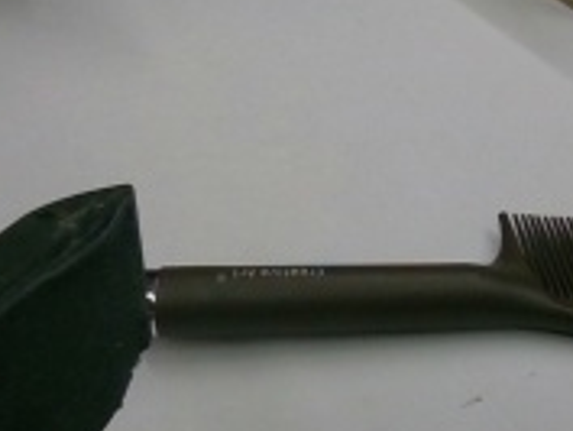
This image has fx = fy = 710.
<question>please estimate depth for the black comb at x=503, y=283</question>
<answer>19.7 cm</answer>
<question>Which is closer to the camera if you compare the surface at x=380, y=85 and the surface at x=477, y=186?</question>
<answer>the surface at x=477, y=186</answer>
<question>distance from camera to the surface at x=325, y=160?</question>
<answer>26.3 cm</answer>
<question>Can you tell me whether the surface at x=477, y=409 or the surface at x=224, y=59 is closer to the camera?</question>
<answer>the surface at x=477, y=409</answer>
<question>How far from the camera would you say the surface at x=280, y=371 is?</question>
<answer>20.1 cm</answer>
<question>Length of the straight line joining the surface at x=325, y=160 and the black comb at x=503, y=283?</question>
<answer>9.0 cm</answer>
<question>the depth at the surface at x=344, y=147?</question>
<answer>26.9 cm</answer>
